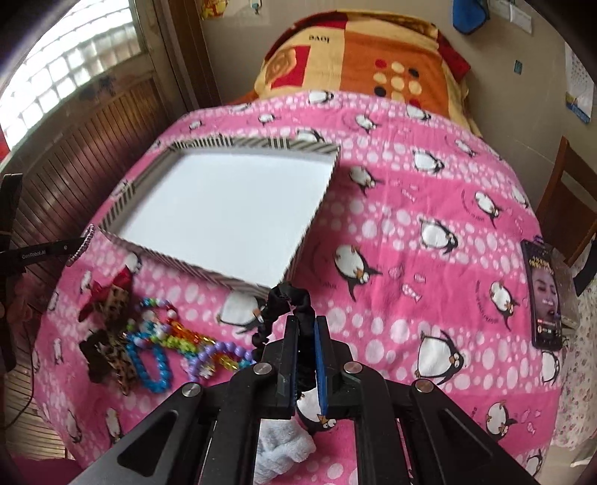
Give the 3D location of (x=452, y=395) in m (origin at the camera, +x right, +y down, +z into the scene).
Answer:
(0.137, 0.118, 0.150)

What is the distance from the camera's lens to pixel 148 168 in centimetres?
32.5

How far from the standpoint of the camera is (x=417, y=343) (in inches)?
7.16

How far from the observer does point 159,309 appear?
0.723ft

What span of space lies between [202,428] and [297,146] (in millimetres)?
340

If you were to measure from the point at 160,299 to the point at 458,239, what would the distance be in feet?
1.167

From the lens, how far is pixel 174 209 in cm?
29.9

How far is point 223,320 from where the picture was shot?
0.210 meters

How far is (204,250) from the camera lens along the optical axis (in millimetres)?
255

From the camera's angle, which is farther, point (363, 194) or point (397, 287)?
point (363, 194)

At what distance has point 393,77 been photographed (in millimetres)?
350

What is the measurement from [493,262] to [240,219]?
1.055 feet

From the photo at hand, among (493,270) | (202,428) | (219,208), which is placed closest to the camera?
(202,428)

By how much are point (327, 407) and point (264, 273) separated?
0.178m

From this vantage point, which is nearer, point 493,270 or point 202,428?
point 202,428

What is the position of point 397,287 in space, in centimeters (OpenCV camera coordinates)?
(9.5, 2.3, 21.2)

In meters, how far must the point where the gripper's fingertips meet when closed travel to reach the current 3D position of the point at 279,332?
0.077

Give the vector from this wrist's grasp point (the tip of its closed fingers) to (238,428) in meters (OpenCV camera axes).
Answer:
(-0.018, 0.007, -0.081)

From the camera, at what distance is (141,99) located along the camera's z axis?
42.3 centimetres

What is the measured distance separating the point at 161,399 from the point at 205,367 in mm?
68

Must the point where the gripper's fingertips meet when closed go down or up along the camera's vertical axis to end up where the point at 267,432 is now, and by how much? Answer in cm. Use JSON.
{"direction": "down", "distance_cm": 7.6}

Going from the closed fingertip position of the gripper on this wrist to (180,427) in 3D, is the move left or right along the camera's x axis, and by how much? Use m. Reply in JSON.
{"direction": "left", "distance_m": 0.035}

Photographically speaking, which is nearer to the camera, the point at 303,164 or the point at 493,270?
the point at 493,270

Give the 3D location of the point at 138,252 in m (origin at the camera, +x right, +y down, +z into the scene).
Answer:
(-0.218, -0.017, 0.253)

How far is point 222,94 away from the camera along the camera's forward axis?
2.204 ft

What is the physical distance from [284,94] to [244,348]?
1.640 feet

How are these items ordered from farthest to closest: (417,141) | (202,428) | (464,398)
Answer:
(417,141), (464,398), (202,428)
